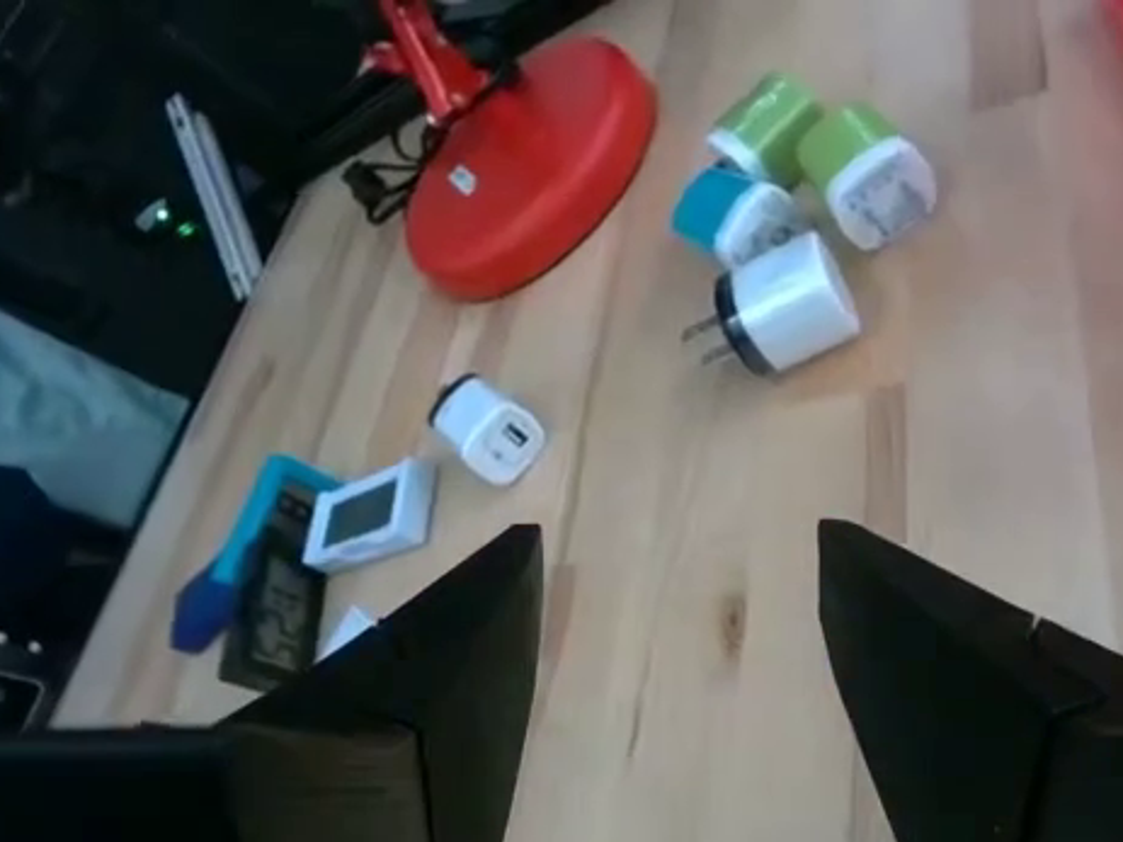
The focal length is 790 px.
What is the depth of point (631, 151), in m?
0.352
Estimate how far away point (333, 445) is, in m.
0.406
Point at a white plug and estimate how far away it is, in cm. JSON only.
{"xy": [493, 433], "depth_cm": 28.9}
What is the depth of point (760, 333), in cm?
23.1
